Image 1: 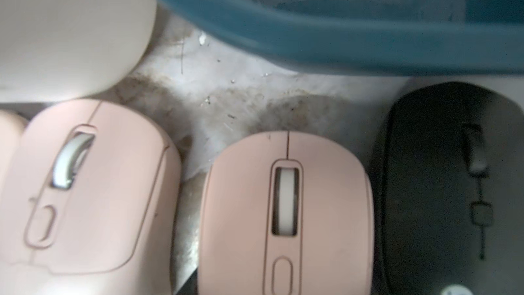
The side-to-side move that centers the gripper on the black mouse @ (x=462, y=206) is 6 centimeters right.
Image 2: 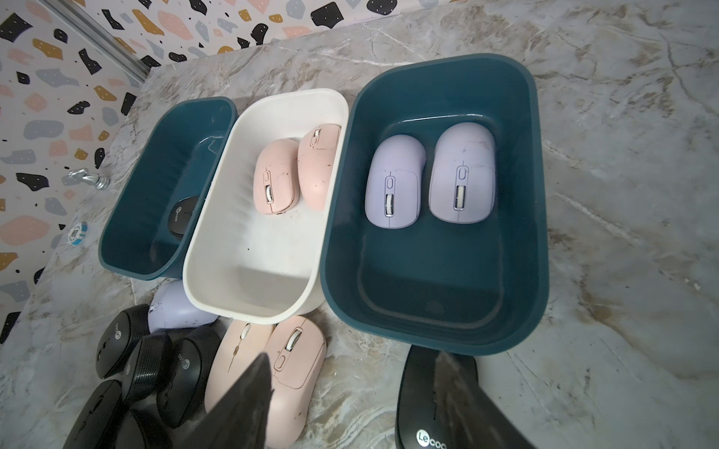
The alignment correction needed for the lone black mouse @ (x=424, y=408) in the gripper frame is 5 centimeters right and 11 centimeters down.
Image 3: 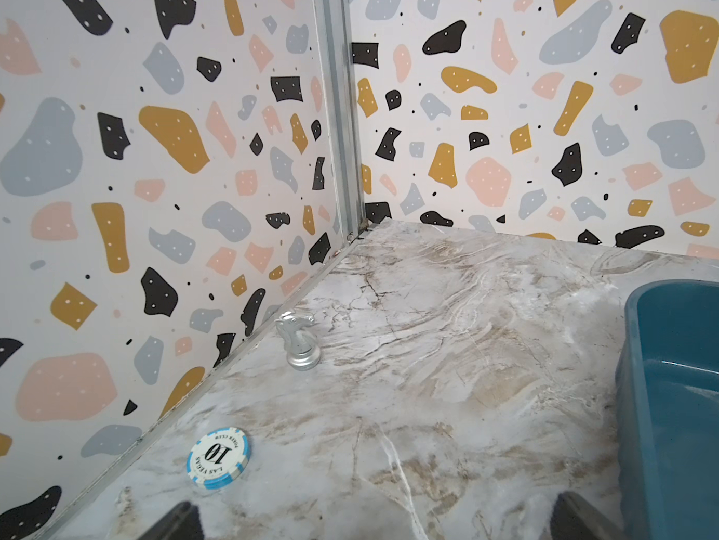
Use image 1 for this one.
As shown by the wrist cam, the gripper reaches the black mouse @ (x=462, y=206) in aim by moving up.
